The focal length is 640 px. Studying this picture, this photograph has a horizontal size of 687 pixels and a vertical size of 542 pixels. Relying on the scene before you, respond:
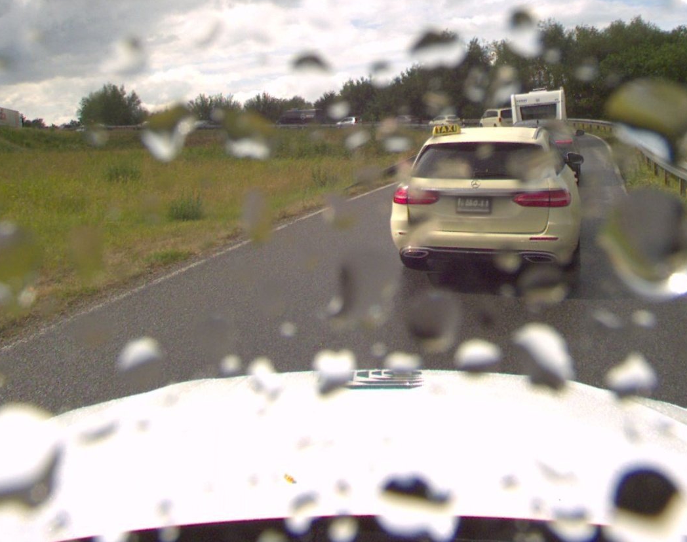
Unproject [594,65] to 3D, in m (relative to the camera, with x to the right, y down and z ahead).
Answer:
(26.62, -21.00, 63.24)

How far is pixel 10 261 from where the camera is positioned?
331 inches

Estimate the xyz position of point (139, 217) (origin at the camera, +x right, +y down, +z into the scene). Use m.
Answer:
(-3.75, -1.00, 12.01)

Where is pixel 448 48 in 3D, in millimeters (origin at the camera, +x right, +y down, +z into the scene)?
(13065, -26532, 73440)

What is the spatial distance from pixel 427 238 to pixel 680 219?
390 centimetres

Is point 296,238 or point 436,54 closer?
point 296,238

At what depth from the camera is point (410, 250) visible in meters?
5.91

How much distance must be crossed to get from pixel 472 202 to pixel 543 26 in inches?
2754

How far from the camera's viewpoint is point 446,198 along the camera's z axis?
18.4 ft

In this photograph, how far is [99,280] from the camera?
686 cm

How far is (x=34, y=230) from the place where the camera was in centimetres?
1023

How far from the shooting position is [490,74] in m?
70.8

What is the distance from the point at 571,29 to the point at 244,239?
73.6 metres

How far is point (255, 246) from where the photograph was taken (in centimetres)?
836

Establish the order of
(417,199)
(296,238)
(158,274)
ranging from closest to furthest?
(417,199) < (158,274) < (296,238)

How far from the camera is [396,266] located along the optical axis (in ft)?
19.5

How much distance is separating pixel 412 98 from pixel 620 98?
23745mm

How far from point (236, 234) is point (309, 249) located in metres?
1.76

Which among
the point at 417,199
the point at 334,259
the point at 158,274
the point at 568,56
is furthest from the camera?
the point at 568,56

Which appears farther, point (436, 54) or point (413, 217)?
point (436, 54)

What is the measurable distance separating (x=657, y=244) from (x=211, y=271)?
17.0ft

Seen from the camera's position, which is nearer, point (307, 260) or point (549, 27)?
point (307, 260)

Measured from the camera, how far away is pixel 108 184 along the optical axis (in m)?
16.8
